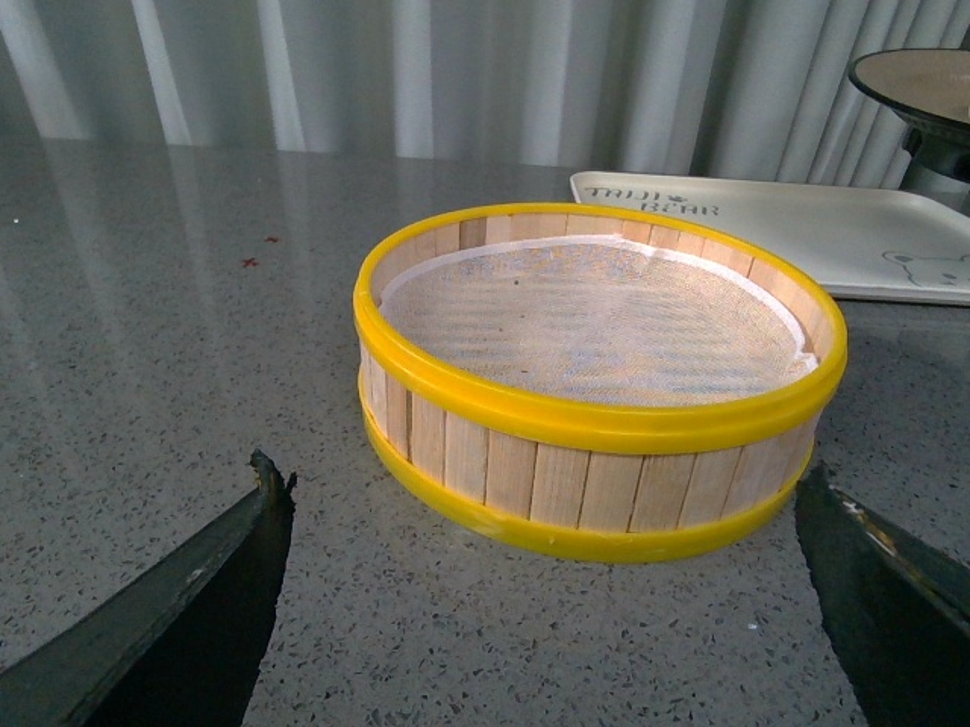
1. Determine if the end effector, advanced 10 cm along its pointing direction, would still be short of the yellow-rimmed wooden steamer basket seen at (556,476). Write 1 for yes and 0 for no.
0
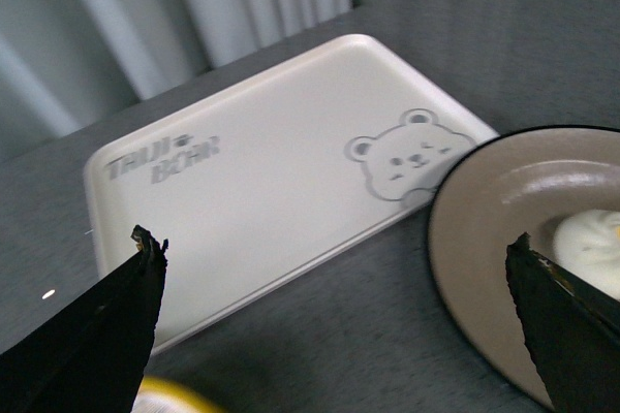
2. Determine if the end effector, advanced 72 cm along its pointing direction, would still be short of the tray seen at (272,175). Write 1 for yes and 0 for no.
0
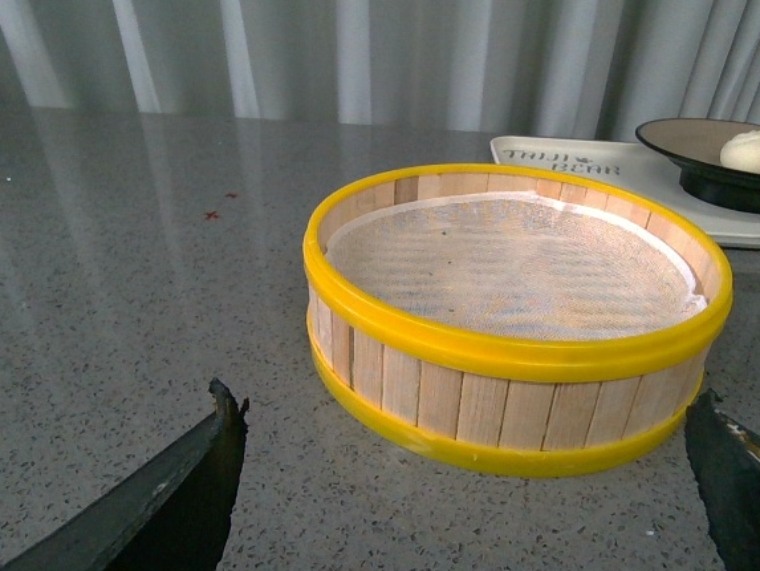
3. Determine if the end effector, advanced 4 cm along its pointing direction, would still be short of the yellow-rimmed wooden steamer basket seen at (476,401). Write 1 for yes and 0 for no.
1
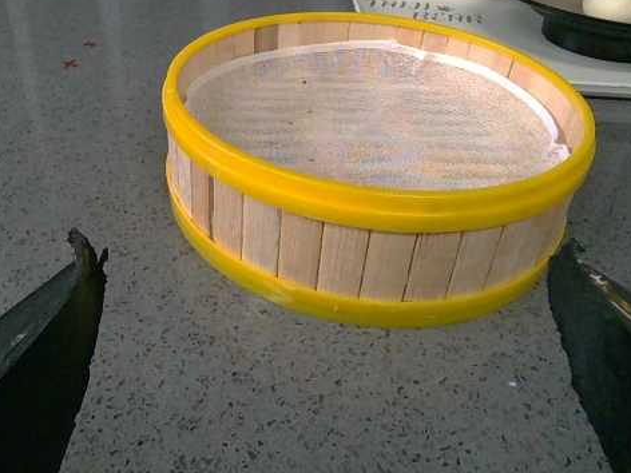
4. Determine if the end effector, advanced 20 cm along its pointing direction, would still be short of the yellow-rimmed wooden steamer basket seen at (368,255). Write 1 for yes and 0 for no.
0
